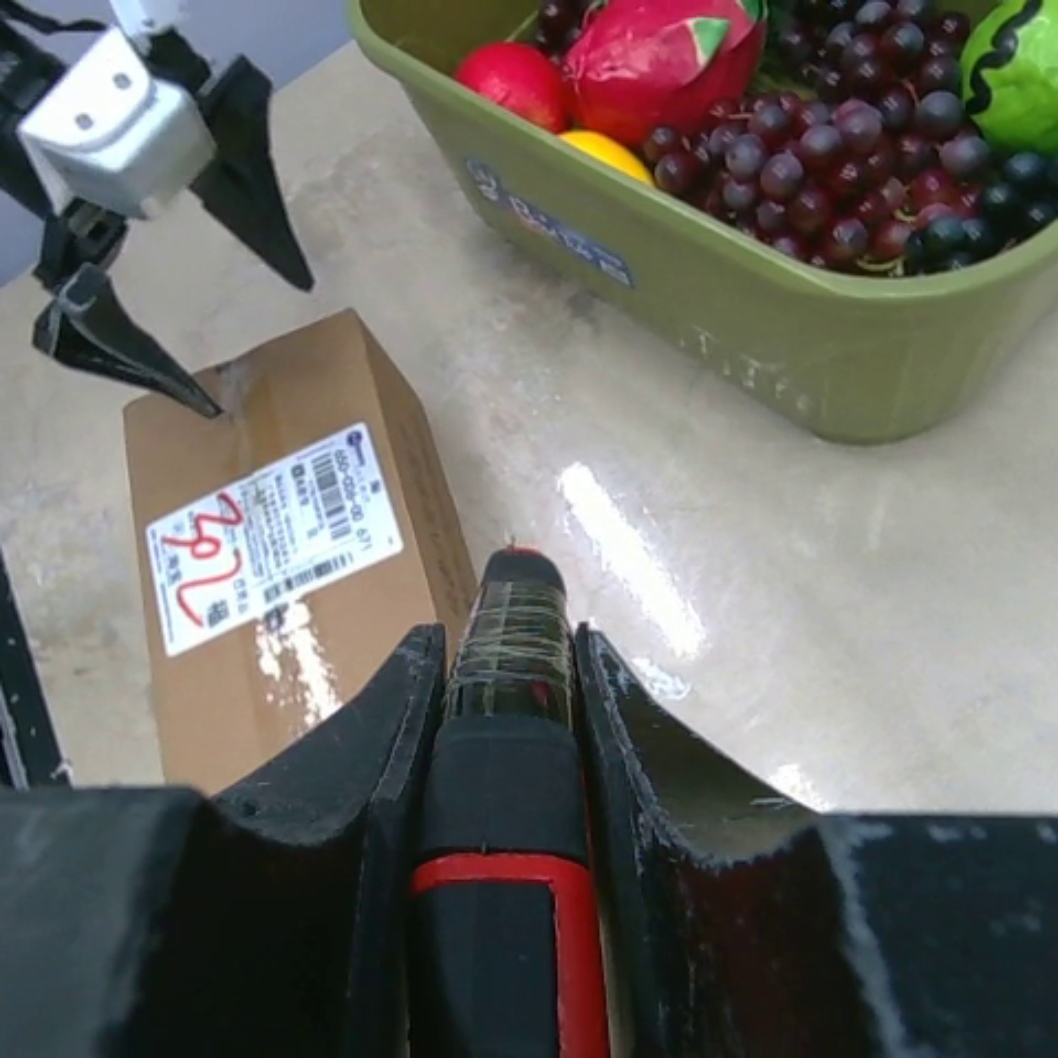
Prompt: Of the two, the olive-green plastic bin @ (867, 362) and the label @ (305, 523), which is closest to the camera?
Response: olive-green plastic bin

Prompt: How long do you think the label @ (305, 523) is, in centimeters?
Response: 12.8

